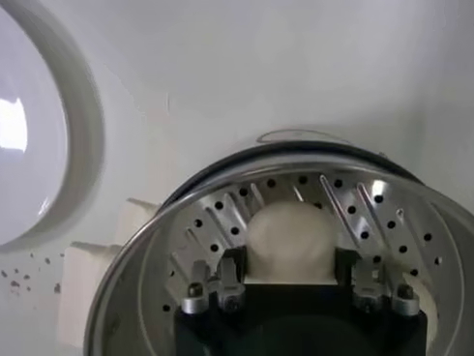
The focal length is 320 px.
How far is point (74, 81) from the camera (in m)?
0.364
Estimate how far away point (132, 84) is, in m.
0.367
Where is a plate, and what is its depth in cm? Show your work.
Location: (14, 120)
Edge pixels: (14, 21), (14, 238)
Apparent size = 238 - 21 = 217 px
Physical size ≈ 24.5 cm
Distance = focal length · physical size / apparent size = 320 · 24.5 / 217 = 36.1 cm
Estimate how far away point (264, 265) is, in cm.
23.1
